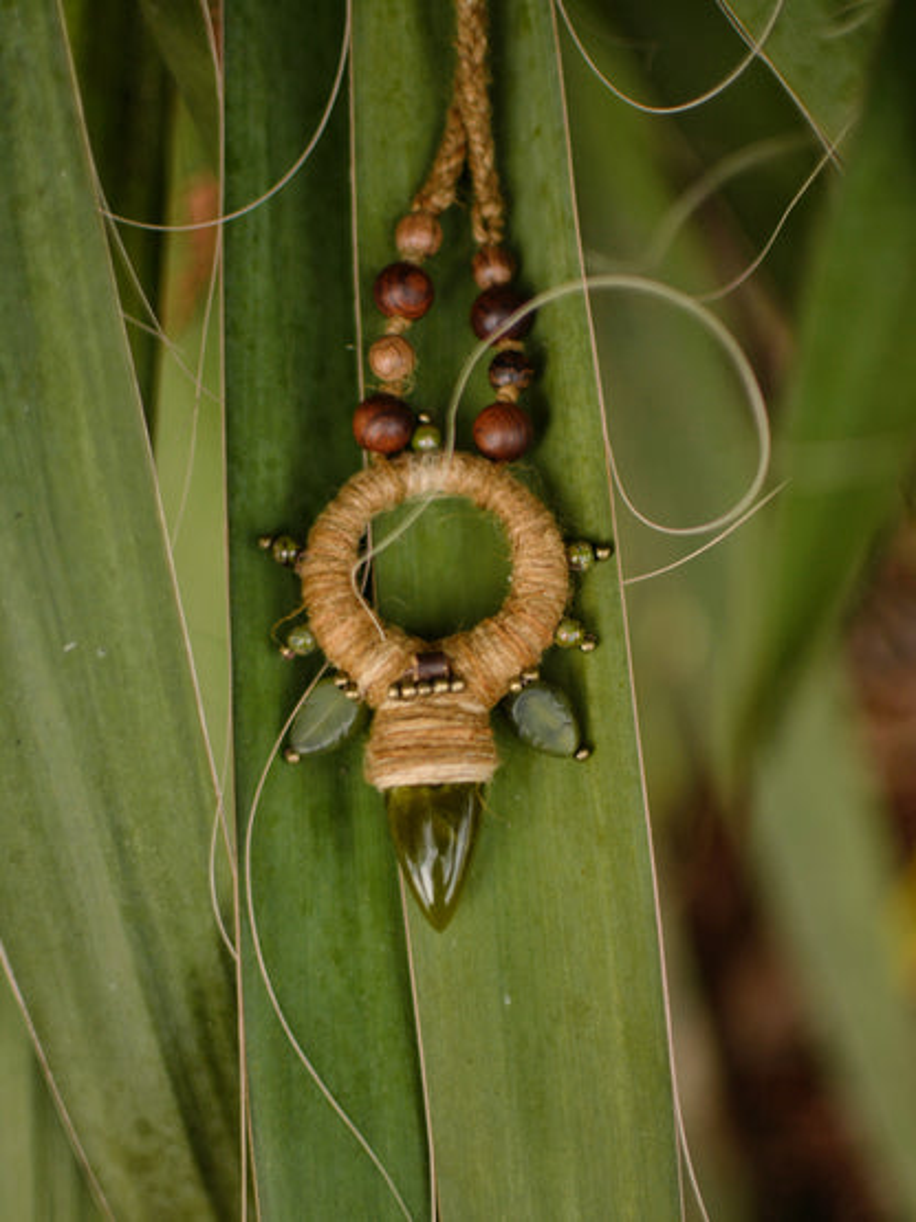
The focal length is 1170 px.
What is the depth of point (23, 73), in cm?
16.4
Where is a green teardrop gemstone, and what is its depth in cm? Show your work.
Pixel: (434, 842)
Edge pixels: (432, 787), (437, 928)
Size in the image = sqrt((437 - 432)**2 + (928 - 787)**2) = 141 px
True size ~ 1.9 cm
Distance = focal length * true size / size in the image = 1170 * 1.9 / 141 = 15.8 cm
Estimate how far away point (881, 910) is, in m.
0.167
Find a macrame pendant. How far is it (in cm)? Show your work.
Pixel: (434, 674)
Edge pixels: (434, 921), (439, 454)
Size in the image = sqrt((439 - 434)**2 + (921 - 454)**2) = 467 px
True size ~ 6.5 cm
Distance = focal length * true size / size in the image = 1170 * 6.5 / 467 = 16.3 cm
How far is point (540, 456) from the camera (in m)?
0.167
